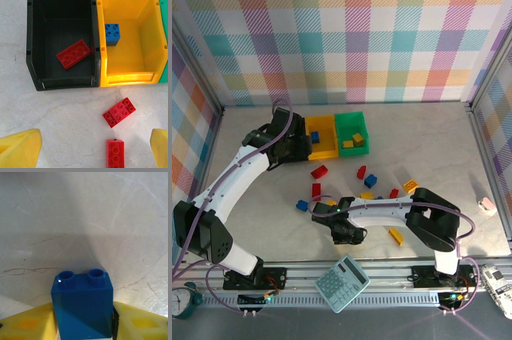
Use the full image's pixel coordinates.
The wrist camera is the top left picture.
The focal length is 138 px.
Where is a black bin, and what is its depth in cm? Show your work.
Position in the image: (34, 66)
Edges: (26, 45), (99, 45)
Size in the image = 99 - 26 = 73 px
Actual size ≈ 11.9 cm
Depth = focal length × actual size / size in the image = 138 × 11.9 / 73 = 22.5 cm
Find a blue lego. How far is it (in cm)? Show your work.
Position in the image: (111, 33)
Edges: (112, 23), (113, 46)
Size in the image = √((113 - 112)² + (46 - 23)²) = 23 px
Actual size ≈ 4.8 cm
Depth = focal length × actual size / size in the image = 138 × 4.8 / 23 = 28.8 cm
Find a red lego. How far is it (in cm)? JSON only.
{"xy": [73, 54], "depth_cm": 28.6}
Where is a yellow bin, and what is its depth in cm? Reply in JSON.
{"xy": [132, 77], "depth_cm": 26.7}
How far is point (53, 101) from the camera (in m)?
0.29
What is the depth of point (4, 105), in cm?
27.7
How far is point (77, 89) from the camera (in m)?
0.29
